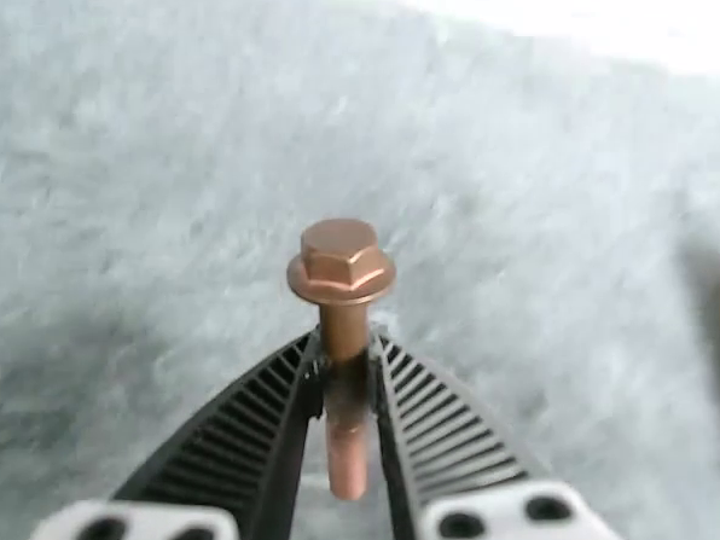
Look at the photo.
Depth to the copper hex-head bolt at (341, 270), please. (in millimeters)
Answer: 100 mm
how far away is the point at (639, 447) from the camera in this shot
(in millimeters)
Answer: 243 mm
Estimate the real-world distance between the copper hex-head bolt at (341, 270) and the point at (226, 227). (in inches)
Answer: 6.4 in
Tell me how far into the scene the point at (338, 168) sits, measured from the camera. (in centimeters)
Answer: 28.6 cm
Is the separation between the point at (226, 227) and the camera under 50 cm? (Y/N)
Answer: Y
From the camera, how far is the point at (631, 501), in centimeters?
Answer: 22.9 cm
